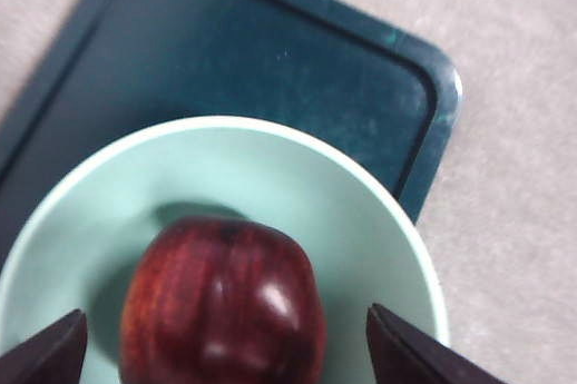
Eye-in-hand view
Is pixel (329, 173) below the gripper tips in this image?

No.

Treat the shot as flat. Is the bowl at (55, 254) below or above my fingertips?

Above.

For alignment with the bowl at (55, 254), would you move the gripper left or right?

Left.

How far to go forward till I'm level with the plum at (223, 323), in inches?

About 0.6 inches.

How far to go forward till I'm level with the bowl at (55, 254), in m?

About 0.038 metres.

